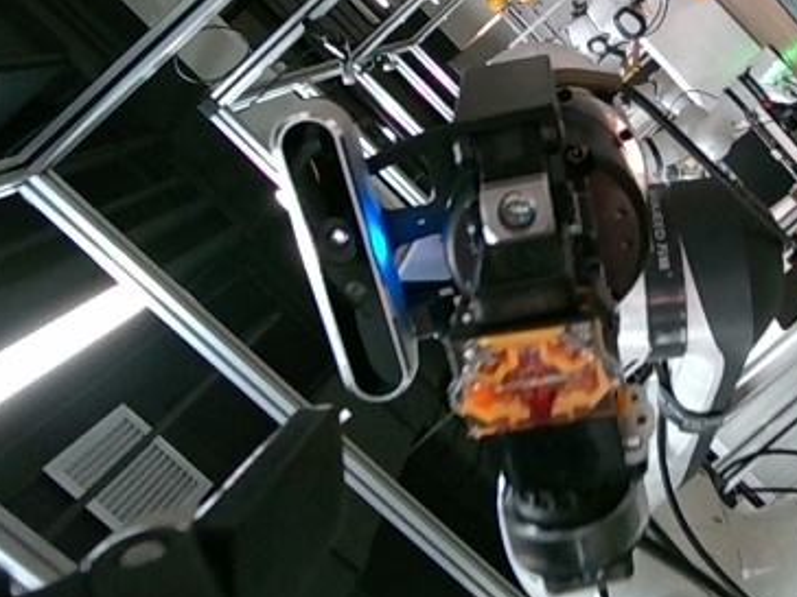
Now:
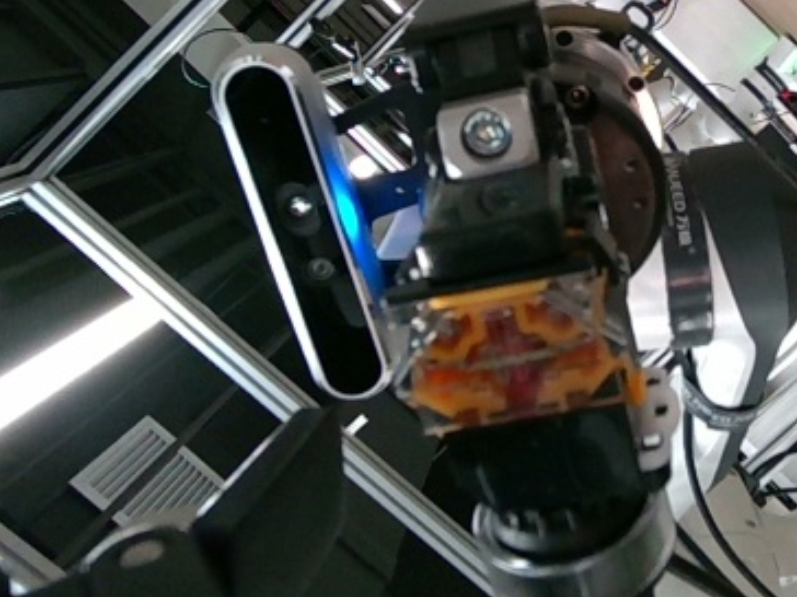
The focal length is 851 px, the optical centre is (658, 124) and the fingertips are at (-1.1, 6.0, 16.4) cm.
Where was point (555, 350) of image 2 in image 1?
[567, 375]
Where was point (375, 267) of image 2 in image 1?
[398, 287]
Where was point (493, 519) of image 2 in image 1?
[515, 496]
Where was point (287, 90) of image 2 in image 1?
[333, 141]
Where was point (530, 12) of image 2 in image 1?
[548, 105]
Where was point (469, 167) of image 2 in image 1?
[503, 235]
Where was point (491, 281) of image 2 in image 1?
[523, 325]
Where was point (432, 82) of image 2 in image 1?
[472, 163]
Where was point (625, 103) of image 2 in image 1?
[615, 157]
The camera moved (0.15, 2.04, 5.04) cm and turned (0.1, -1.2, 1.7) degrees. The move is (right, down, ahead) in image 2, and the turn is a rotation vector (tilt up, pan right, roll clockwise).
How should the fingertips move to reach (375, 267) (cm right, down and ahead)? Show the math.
In image 1: (398, 287)
Lens distortion: small
Without the rotation = (398, 287) rotated by (-0.1, 1.2, -1.7) degrees = (422, 295)
Shift in x = 422 - 375 = 47 px
Pixels from centre = 422 - 658 = -236 px
Depth = (focal length × move right - pixels from centre × move ahead) / shift = (851 × 0.15 - (-236) × 5.04) / 47 = (127.65 - (-1189.44)) / 47 = 1317.09 / 47 = 28.0 cm
Right of the camera = (x - centre x) × depth / focal length = (375 - 658) × 28.0 / 851 = -9.3 cm
Down from the camera = (y - centre y) × depth / focal length = (267 - 124) × 28.0 / 851 = 4.7 cm
From the fingertips = (right, down, depth) - fingertips = (-9.3, 4.7, 28.0) - (-1.1, 6.0, 16.4) = (-8.2, -1.3, 11.6) cm
Between the fingers? no
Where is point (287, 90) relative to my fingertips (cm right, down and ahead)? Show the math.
In image 1: (333, 141)
Lens distortion: small
Without the rotation = (333, 141) rotated by (-0.1, 1.2, -1.7) degrees = (354, 152)
Shift in x = 354 - 287 = 67 px
Pixels from centre = 354 - 658 = -304 px
Depth = (focal length × move right - pixels from centre × move ahead) / shift = (851 × 0.15 - (-304) × 5.04) / 67 = (127.65 - (-1532.16)) / 67 = 1659.81 / 67 = 24.8 cm
Right of the camera = (x - centre x) × depth / focal length = (287 - 658) × 24.8 / 851 = -10.8 cm
Down from the camera = (y - centre y) × depth / focal length = (90 - 124) × 24.8 / 851 = -1.0 cm
From the fingertips = (right, down, depth) - fingertips = (-10.8, -1.0, 24.8) - (-1.1, 6.0, 16.4) = (-9.7, -7.0, 8.4) cm
Between the fingers? no
